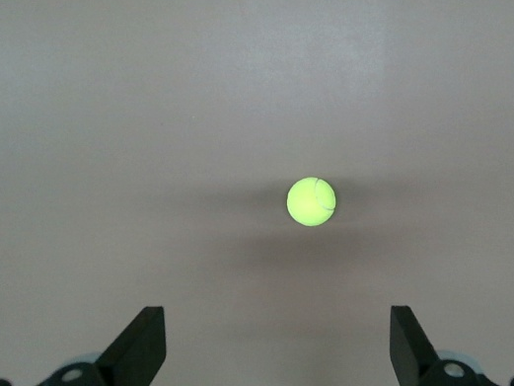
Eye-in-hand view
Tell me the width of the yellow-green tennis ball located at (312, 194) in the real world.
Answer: About 6.2 cm.
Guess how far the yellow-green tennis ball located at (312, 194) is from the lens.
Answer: About 49.6 cm.
